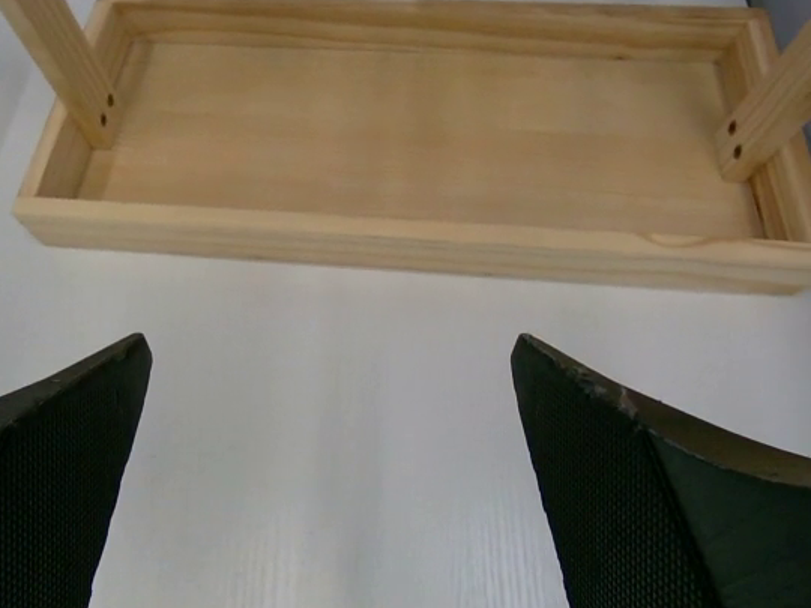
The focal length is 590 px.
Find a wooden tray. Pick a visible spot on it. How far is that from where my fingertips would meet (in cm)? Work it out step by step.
Where the fingertips would meet: pixel (327, 344), depth ≈ 14.9 cm
Wooden tray: pixel (418, 249), depth ≈ 41.2 cm
Forward = object depth - fingertip depth = 41.2 - 14.9 = 26.3 cm
Right of the fingertips ≈ 5.7 cm
Down from the fingertips ≈ -3.0 cm
Distance = sqrt(forward^2 + right^2 + down^2) = sqrt(26.3^2 + 5.7^2 + (-3.0)^2) = 27.1 cm
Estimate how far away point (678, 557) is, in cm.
7.8
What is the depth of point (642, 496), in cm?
8.7
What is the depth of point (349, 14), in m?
0.510
